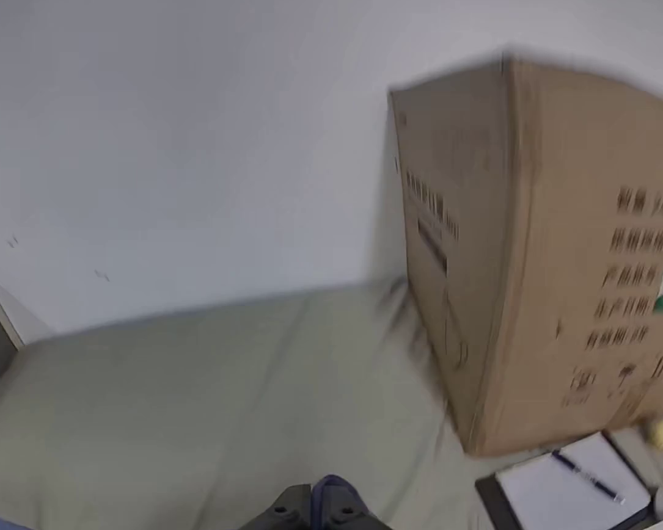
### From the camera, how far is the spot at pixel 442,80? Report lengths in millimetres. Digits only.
411

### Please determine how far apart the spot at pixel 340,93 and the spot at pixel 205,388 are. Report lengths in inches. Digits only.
29

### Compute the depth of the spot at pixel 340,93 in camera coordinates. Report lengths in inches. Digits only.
31

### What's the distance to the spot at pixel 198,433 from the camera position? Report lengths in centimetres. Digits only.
54

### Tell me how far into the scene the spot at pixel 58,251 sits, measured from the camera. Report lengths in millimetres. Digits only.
915

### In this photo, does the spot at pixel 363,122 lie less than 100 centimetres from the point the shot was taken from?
Yes

